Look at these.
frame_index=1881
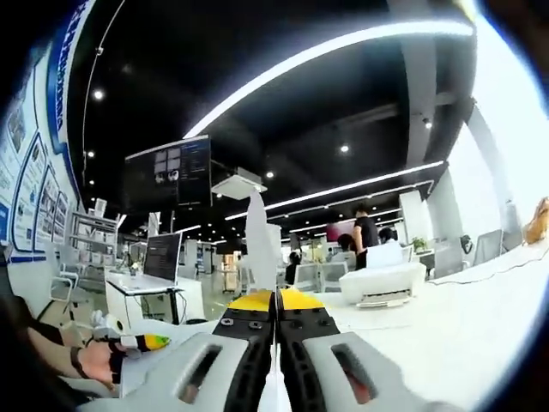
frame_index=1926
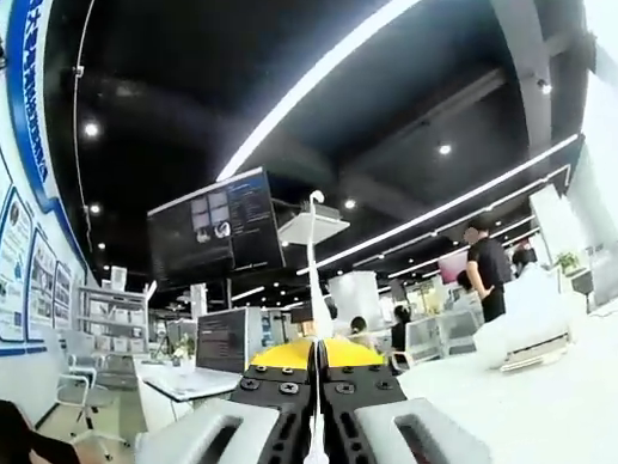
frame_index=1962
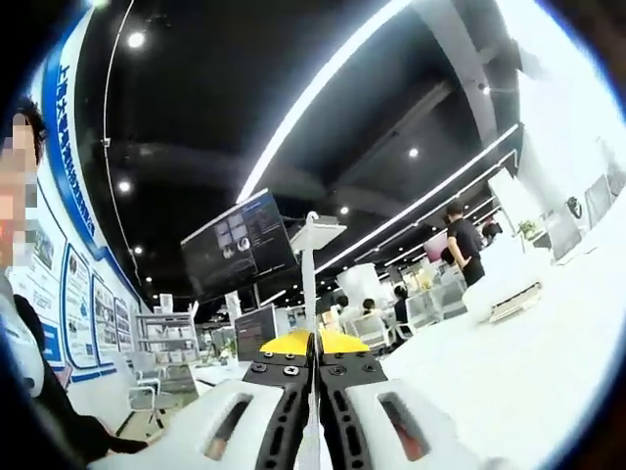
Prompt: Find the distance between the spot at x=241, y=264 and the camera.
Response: around 2.8 feet

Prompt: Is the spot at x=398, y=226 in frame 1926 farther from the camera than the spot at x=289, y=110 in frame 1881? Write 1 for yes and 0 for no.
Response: 1

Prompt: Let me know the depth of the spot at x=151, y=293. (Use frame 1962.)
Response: around 13.4 feet

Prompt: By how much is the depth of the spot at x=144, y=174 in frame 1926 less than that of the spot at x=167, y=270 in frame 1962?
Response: 3.4 feet

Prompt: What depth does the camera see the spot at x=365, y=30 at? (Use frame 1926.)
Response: around 3.7 feet

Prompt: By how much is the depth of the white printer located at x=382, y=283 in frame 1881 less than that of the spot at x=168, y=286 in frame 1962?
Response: 11.1 feet

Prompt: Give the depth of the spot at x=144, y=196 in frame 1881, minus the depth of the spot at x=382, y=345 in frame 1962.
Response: -5.7 feet

